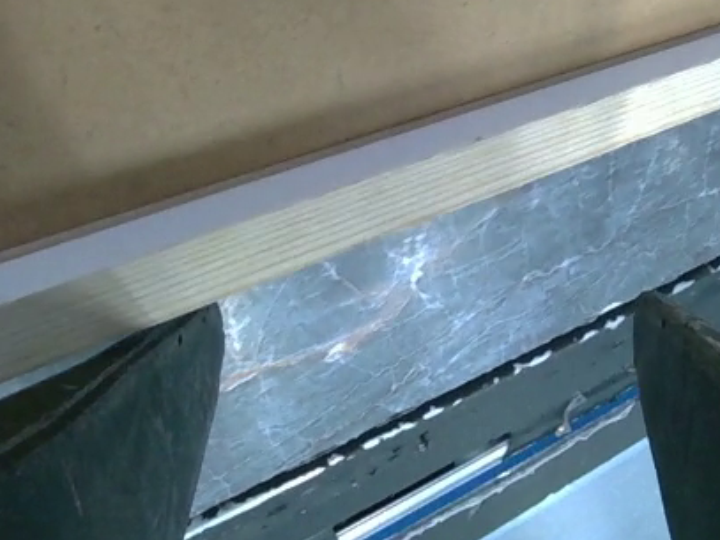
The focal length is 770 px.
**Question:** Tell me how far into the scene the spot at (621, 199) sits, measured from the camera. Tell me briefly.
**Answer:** The depth at the spot at (621, 199) is 0.207 metres.

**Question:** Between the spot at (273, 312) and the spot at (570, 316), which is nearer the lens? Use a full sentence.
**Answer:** Of the spot at (570, 316) and the spot at (273, 312), the camera is closer to the spot at (273, 312).

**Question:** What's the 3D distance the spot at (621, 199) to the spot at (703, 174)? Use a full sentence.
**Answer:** A straight line from the spot at (621, 199) to the spot at (703, 174) would be 0.036 metres long.

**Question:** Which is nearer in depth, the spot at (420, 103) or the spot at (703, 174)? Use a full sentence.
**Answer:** Checking the spot at (420, 103) against the spot at (703, 174), the one with less depth is the spot at (420, 103).

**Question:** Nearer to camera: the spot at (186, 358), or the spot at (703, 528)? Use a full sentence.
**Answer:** Between the spot at (186, 358) and the spot at (703, 528), the one more in the foreground is the spot at (703, 528).

